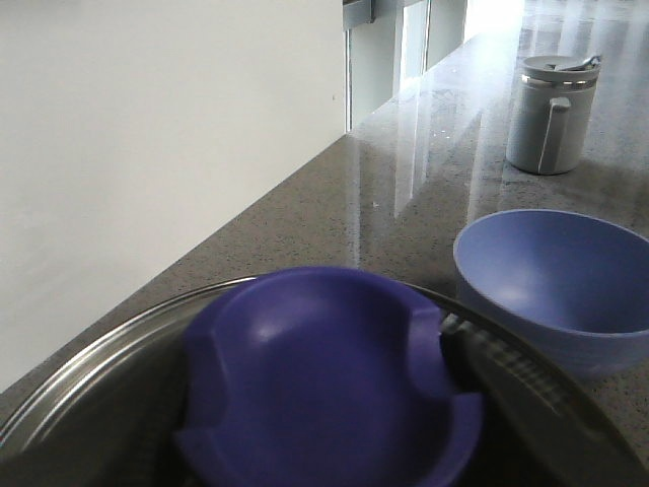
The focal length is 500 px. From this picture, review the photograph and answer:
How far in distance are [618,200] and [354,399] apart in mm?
554

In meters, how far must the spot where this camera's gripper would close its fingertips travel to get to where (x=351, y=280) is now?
0.021

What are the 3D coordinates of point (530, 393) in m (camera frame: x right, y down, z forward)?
(0.035, 0.029, 0.087)

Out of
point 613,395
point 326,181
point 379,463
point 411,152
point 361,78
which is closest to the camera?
point 379,463

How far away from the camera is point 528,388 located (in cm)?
8.8

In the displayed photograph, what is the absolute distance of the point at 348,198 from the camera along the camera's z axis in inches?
22.65

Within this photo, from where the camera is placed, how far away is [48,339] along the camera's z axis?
14.55 inches

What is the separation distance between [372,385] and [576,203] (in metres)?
0.521

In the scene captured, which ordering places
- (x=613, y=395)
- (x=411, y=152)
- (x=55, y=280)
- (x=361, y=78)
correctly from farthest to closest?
(x=361, y=78)
(x=411, y=152)
(x=55, y=280)
(x=613, y=395)

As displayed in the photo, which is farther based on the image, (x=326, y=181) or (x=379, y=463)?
(x=326, y=181)

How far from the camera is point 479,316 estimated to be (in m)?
0.196

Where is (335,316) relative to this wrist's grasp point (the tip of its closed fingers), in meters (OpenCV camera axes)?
(0.003, -0.011, 0.002)

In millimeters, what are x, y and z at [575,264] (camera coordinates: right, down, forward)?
(208, 34, 420)

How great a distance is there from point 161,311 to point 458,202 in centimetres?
42.2

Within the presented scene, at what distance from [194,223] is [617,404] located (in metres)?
0.375

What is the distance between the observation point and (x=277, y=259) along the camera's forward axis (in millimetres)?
474

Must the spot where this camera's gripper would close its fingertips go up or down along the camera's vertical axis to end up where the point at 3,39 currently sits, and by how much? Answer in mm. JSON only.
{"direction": "up", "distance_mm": 141}

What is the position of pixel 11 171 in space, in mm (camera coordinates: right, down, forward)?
(-198, -32, 319)

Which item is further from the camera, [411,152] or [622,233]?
[411,152]

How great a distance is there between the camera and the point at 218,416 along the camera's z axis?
9.6cm

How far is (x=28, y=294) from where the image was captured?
34.9cm

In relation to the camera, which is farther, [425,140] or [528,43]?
[528,43]

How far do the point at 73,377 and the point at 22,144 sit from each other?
0.661 feet

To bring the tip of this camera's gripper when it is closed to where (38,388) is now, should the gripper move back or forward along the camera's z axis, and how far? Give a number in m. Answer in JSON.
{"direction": "forward", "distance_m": 0.060}

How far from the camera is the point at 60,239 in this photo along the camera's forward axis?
14.20 inches

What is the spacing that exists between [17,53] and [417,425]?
1.065 ft

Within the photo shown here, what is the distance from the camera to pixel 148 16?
38.7cm
